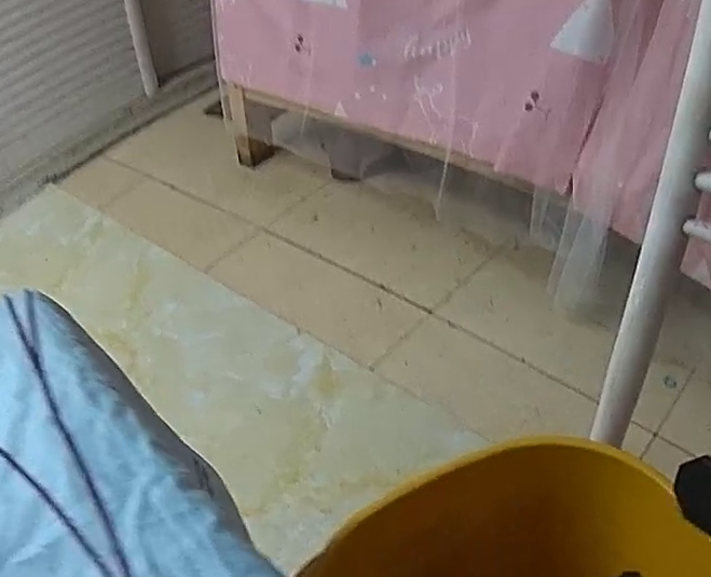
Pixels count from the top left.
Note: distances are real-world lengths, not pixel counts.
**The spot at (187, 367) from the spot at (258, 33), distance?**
0.77m

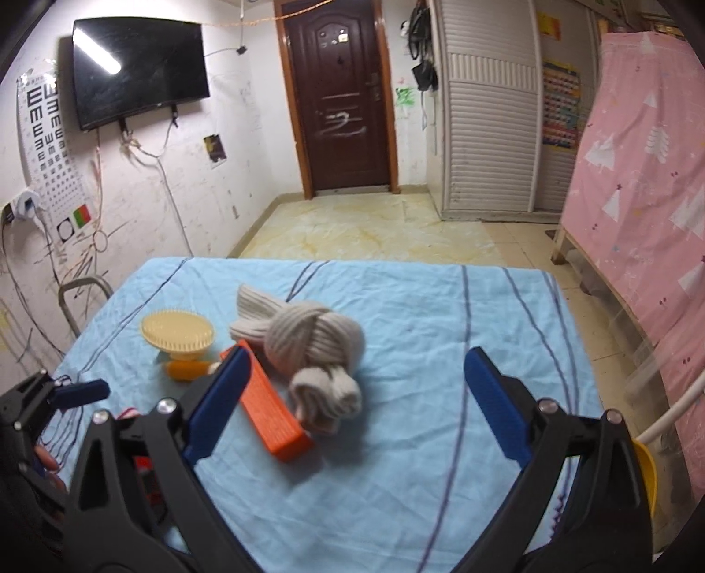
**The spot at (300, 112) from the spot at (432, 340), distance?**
2.45m

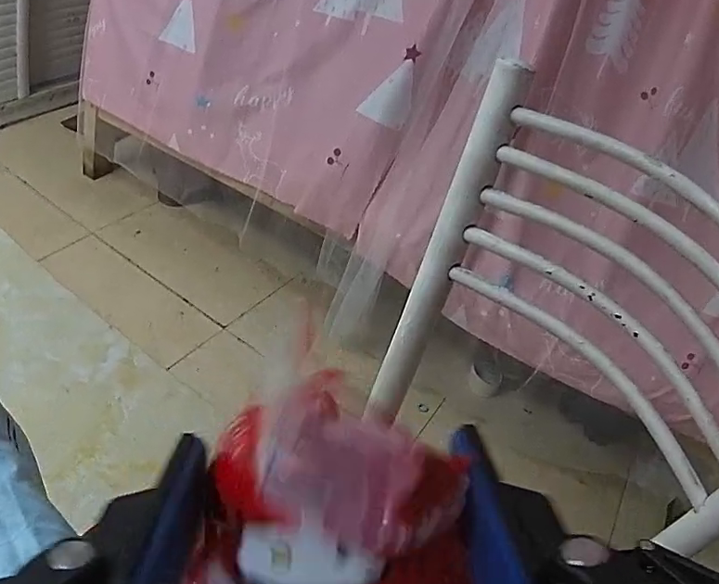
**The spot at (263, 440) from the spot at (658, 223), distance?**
0.35m

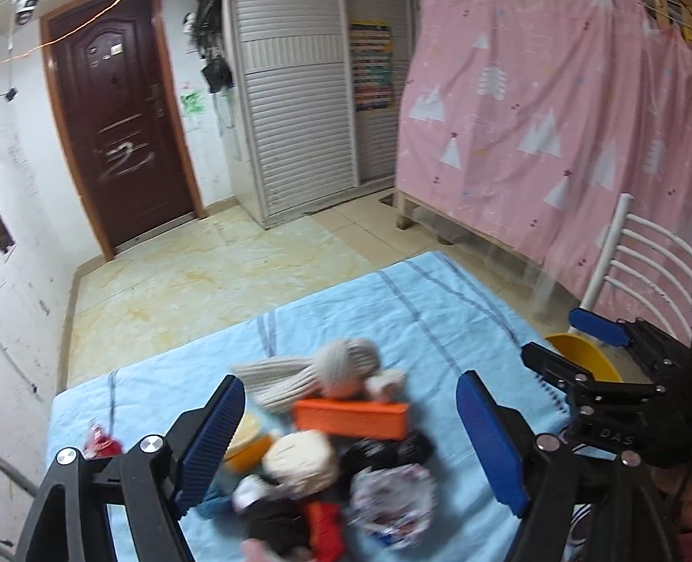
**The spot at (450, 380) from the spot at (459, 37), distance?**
1.58m

